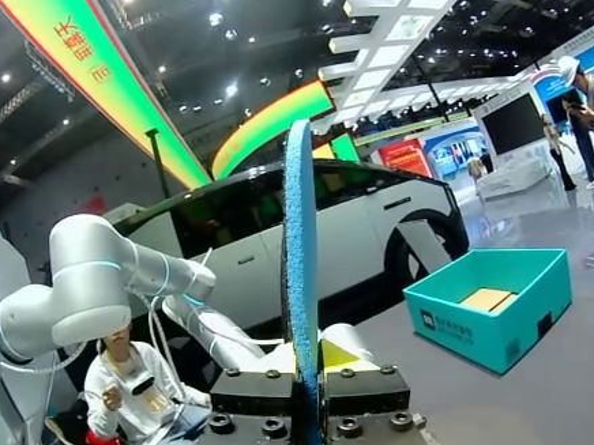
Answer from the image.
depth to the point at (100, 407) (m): 0.85
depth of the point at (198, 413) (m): 1.16
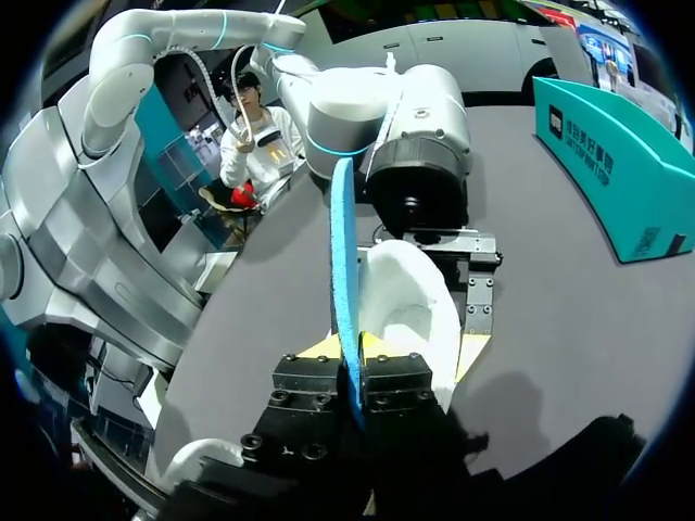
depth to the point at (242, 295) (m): 0.32
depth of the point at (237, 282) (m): 0.35
